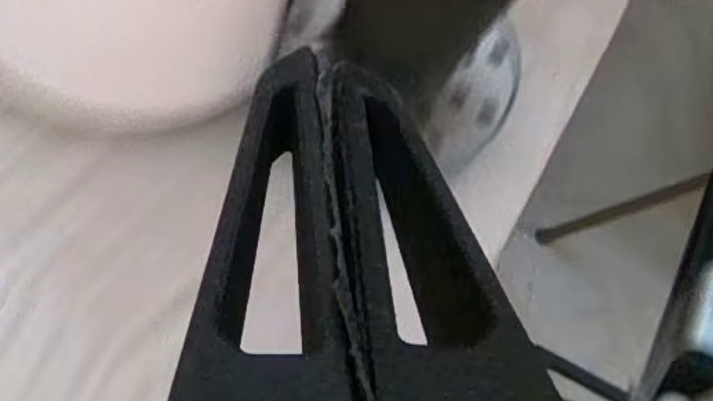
Query: What is the depth value of pixel (654, 270) in m? Answer in JSON.
Result: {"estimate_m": 1.378}
Query: Which has more distance from the camera: pixel (58, 280) or pixel (588, 285)? Answer in JSON.
Result: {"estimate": "pixel (588, 285)"}
Query: I want the depth gap: how far behind pixel (139, 183) is pixel (704, 280) in m? Answer in JSON.
Result: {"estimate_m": 0.104}
Query: distance from camera to pixel (504, 137) in m? Answer in JSON.
Result: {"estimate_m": 0.496}
Query: Pixel (59, 178) — depth in m? Answer in JSON.
Result: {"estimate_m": 0.435}
Query: Distance from pixel (504, 137) to pixel (59, 178) in m? Answer in JSON.
Result: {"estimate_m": 0.235}
